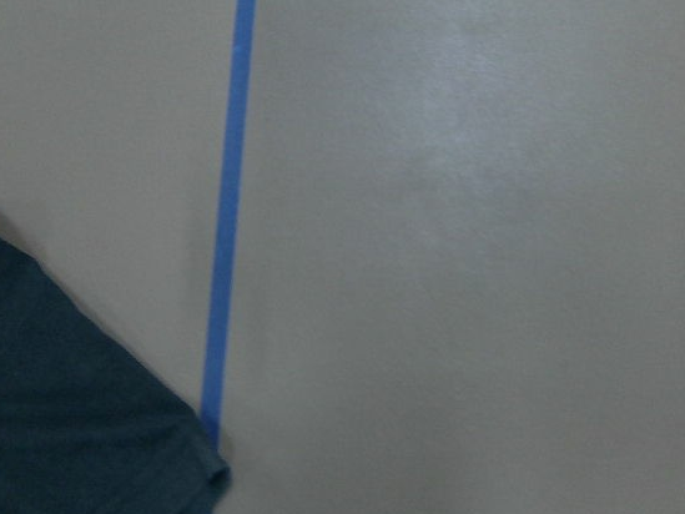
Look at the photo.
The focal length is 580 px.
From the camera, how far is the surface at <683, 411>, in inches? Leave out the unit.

9.4

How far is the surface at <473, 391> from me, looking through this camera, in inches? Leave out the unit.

9.8

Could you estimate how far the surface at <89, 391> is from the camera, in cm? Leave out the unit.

26.7

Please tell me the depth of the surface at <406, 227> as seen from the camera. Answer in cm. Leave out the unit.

26.7

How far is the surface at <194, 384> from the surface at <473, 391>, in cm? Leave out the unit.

12.6

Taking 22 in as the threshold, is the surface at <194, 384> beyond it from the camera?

Nope

